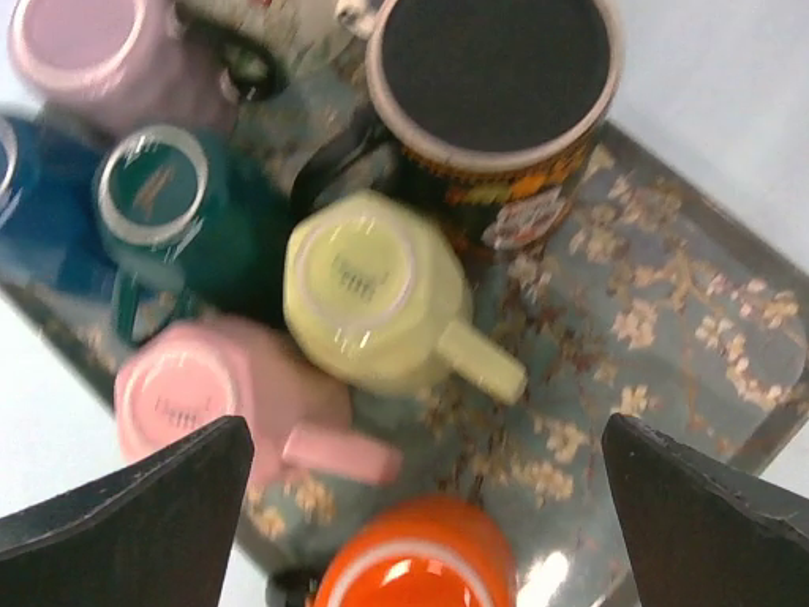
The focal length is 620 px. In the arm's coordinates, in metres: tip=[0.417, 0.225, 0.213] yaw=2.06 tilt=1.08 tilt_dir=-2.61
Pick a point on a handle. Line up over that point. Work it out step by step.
Handle: at (466, 350)
Spot straight below the gripper: (463, 455)
Offset right in the image ≈ 0.006 m
Offset up in the image ≈ 0.042 m
Image right, in the arm's axes = (cos(yaw), sin(yaw)) = (cos(2.06), sin(2.06)) = (-0.470, 0.883)
Image up, in the arm's axes = (-sin(yaw), cos(yaw)) = (-0.883, -0.470)
Move = offset right × image right + offset up × image up = 0.006 × (-0.470, 0.883) + 0.042 × (-0.883, -0.470) = (-0.040, -0.014) m
Goal = tip + move = (0.417, 0.225) + (-0.040, -0.014) = (0.377, 0.211) m
Distance to move = √((-0.040)² + (-0.014)²) = 0.042 m
Lined up before the move (within 0.02 m)? 0.042 ≥ 0.02, so no
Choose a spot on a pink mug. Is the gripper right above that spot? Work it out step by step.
Pink mug: at (98, 46)
Spot straight below the gripper: (463, 455)
Offset right in the image ≈ -0.169 m
Offset up in the image ≈ 0.195 m
Image right, in the arm's axes = (cos(yaw), sin(yaw)) = (cos(2.06), sin(2.06)) = (-0.470, 0.883)
Image up, in the arm's axes = (-sin(yaw), cos(yaw)) = (-0.883, -0.470)
Move = offset right × image right + offset up × image up = -0.169 × (-0.470, 0.883) + 0.195 × (-0.883, -0.470) = (-0.093, -0.241) m
Goal = tip + move = (0.417, 0.225) + (-0.093, -0.241) = (0.324, -0.016) m
Distance to move = √((-0.093)² + (-0.241)²) = 0.258 m
Lined up (within 0.02 m)? 0.258 ≥ 0.02, so no
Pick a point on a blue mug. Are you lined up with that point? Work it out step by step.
Blue mug: at (3, 179)
Spot straight below the gripper: (463, 455)
Offset right in the image ≈ -0.188 m
Offset up in the image ≈ 0.115 m
Image right, in the arm's axes = (cos(yaw), sin(yaw)) = (cos(2.06), sin(2.06)) = (-0.470, 0.883)
Image up, in the arm's axes = (-sin(yaw), cos(yaw)) = (-0.883, -0.470)
Move = offset right × image right + offset up × image up = -0.188 × (-0.470, 0.883) + 0.115 × (-0.883, -0.470) = (-0.013, -0.220) m
Goal = tip + move = (0.417, 0.225) + (-0.013, -0.220) = (0.404, 0.005) m
Distance to move = √((-0.013)² + (-0.220)²) = 0.220 m
Lined up (within 0.02 m)? 0.220 ≥ 0.02, so no
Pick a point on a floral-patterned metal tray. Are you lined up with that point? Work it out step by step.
Floral-patterned metal tray: at (653, 313)
Spot straight below the gripper: (463, 455)
Offset right in the image ≈ 0.105 m
Offset up in the image ≈ 0.074 m
Image right, in the arm's axes = (cos(yaw), sin(yaw)) = (cos(2.06), sin(2.06)) = (-0.470, 0.883)
Image up, in the arm's axes = (-sin(yaw), cos(yaw)) = (-0.883, -0.470)
Move = offset right × image right + offset up × image up = 0.105 × (-0.470, 0.883) + 0.074 × (-0.883, -0.470) = (-0.115, 0.058) m
Goal = tip + move = (0.417, 0.225) + (-0.115, 0.058) = (0.302, 0.283) m
Distance to move = √((-0.115)² + 0.058²) = 0.129 m
Lined up (within 0.02 m)? 0.129 ≥ 0.02, so no
